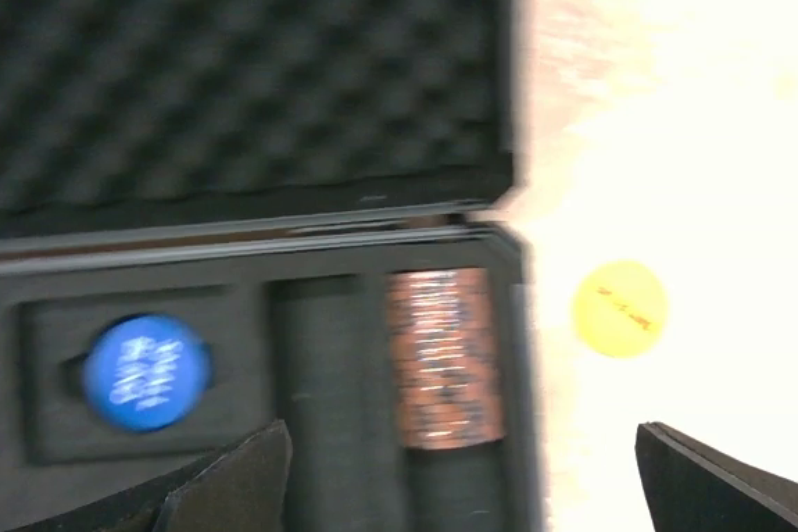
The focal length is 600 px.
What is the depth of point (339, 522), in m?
0.263
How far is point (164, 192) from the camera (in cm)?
24.4
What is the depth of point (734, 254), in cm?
30.1
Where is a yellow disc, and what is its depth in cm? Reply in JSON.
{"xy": [619, 304], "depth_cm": 30.0}
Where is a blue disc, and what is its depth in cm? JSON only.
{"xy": [149, 354], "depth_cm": 25.7}
